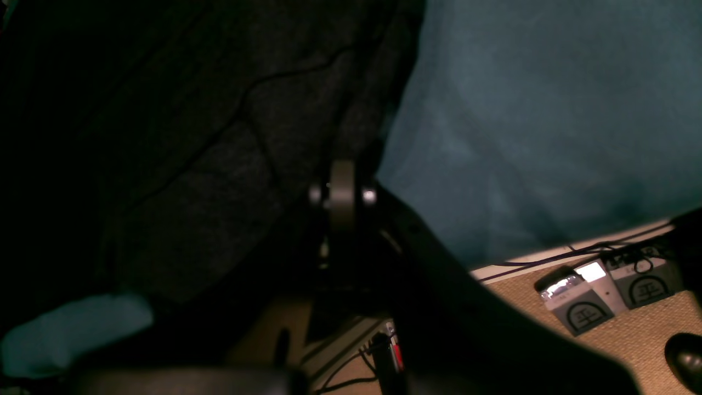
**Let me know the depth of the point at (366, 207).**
97 mm

